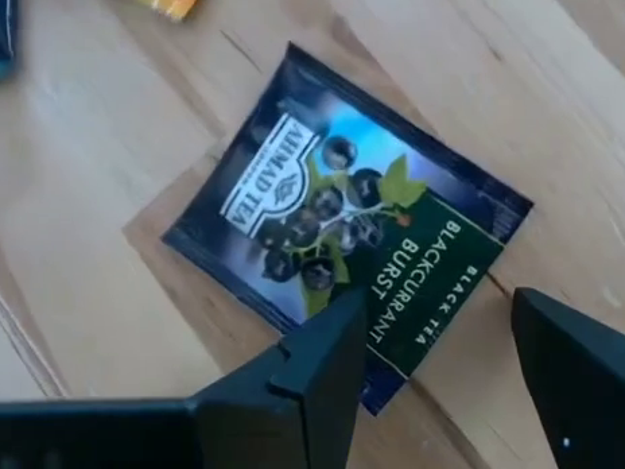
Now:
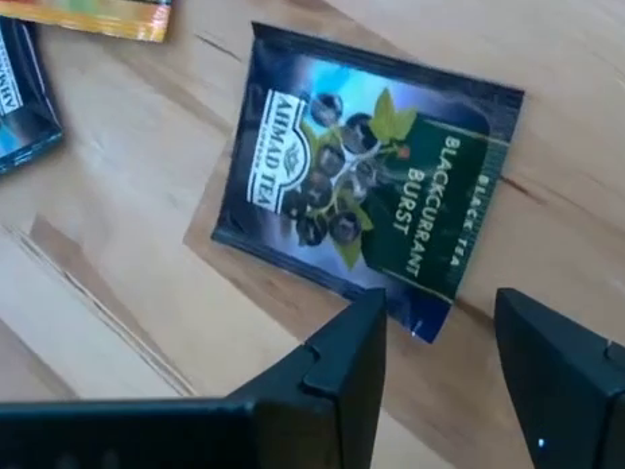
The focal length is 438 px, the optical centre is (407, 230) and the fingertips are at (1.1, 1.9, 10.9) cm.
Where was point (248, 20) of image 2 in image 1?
[285, 39]
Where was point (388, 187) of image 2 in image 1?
[378, 249]
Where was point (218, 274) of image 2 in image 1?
[154, 278]
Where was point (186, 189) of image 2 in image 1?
[148, 176]
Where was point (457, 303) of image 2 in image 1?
[411, 382]
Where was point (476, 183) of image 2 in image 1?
[463, 272]
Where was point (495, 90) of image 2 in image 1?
[507, 194]
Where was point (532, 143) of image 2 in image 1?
[524, 251]
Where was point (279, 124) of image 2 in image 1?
[284, 150]
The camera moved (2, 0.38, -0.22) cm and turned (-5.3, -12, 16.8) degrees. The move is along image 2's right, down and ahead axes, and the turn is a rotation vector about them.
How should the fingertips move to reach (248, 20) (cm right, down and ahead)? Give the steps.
In image 1: (285, 39)
Lens distortion: small
With the camera's turn undone = (285, 39) rotated by (5.3, 12, -16.8) degrees = (321, 31)
Parallax in x = 321 - 248 = 73 px
Pixels from centre = 321 - 407 = -86 px
Depth = (focal length · move right - pixels from centre · move ahead) / parallax = (438 · 2 - (-86) · (-0.22)) / 73 = (876 - 18.92) / 73 = 857.08 / 73 = 11.7 cm
Right of the camera = (x - centre x) · depth / focal length = (248 - 407) · 11.7 / 438 = -4.2 cm
Down from the camera = (y - centre y) · depth / focal length = (20 - 230) · 11.7 / 438 = -5.6 cm
Offset = (right, down, depth) - fingertips = (-4.2, -5.6, 11.7) - (1.1, 1.9, 10.9) = (-5.3, -7.5, 0.8) cm
Between the fingers? no
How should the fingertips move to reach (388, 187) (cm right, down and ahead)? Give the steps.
In image 1: (378, 249)
Lens distortion: small
With the camera's turn undone = (378, 249) rotated by (5.3, 12, -16.8) degrees = (470, 203)
Parallax in x = 470 - 388 = 82 px
Pixels from centre = 470 - 407 = 63 px
Depth = (focal length · move right - pixels from centre · move ahead) / parallax = (438 · 2 - 63 · (-0.22)) / 82 = (876 - (-13.86)) / 82 = 889.86 / 82 = 10.9 cm
Right of the camera = (x - centre x) · depth / focal length = (388 - 407) · 10.9 / 438 = -0.5 cm
Down from the camera = (y - centre y) · depth / focal length = (187 - 230) · 10.9 / 438 = -1.1 cm
Offset = (right, down, depth) - fingertips = (-0.5, -1.1, 10.9) - (1.1, 1.9, 10.9) = (-1.6, -3.0, 0.0) cm
Between the fingers? no
